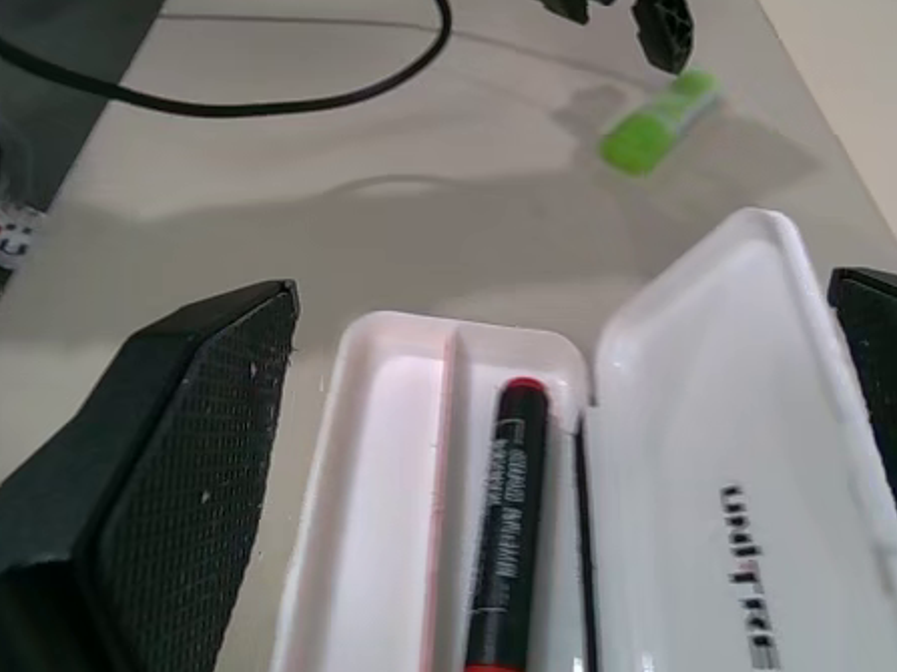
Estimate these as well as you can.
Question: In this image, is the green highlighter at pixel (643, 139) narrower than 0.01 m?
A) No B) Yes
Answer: A

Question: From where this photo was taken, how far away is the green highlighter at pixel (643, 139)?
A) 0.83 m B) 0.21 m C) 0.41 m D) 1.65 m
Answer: C

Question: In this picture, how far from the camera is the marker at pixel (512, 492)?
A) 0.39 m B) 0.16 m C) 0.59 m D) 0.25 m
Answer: D

